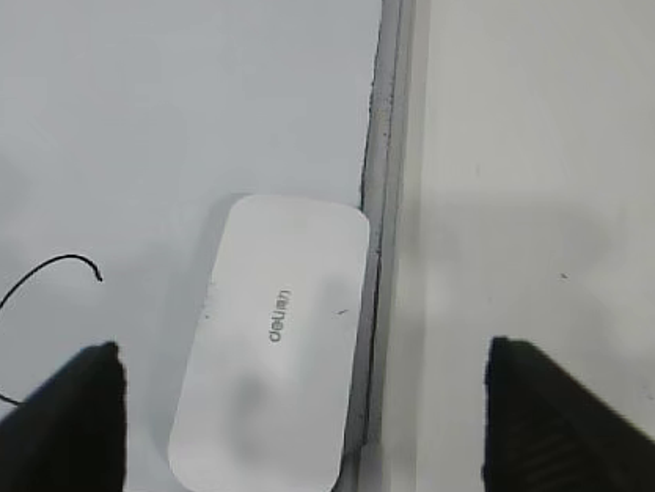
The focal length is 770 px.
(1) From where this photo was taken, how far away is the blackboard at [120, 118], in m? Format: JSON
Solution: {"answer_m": 0.395}
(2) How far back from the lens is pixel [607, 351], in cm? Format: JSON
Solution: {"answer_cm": 34.5}
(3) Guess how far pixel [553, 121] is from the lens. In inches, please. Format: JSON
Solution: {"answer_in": 16.6}
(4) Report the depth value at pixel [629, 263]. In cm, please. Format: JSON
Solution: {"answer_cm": 37.1}
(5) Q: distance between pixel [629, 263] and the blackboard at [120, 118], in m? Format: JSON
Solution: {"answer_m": 0.262}
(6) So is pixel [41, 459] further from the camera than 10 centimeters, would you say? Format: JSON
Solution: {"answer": false}
